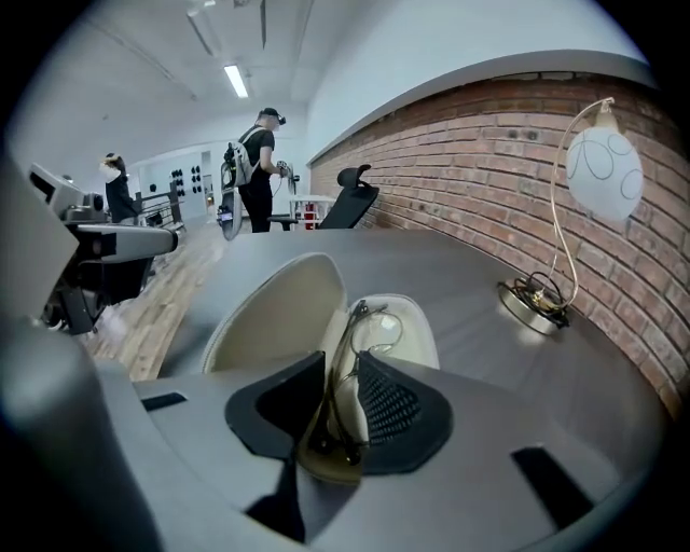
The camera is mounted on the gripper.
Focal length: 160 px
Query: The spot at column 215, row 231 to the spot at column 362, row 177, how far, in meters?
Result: Straight line: 3.485 meters.
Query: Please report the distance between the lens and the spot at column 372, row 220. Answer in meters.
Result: About 1.291 meters.
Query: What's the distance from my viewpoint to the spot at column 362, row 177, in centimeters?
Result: The depth is 134.8 centimeters.
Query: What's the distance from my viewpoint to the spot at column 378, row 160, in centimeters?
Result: 108.0 centimeters.
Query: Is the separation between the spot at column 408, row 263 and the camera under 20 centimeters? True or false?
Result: False.
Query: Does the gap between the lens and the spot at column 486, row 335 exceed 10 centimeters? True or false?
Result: True.
